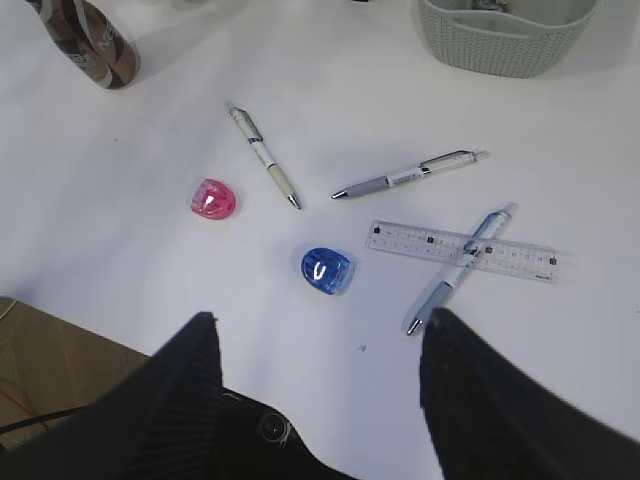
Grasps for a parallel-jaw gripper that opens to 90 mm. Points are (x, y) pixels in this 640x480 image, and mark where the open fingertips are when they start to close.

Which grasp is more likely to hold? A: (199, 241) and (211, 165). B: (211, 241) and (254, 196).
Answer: A

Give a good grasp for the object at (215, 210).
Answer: [[194, 226], [236, 181]]

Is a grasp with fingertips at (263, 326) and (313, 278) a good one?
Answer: No

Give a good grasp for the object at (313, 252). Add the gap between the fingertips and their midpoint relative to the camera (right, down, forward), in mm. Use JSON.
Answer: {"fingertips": [[301, 291], [352, 247]], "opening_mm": 62, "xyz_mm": [4, 44, 450]}

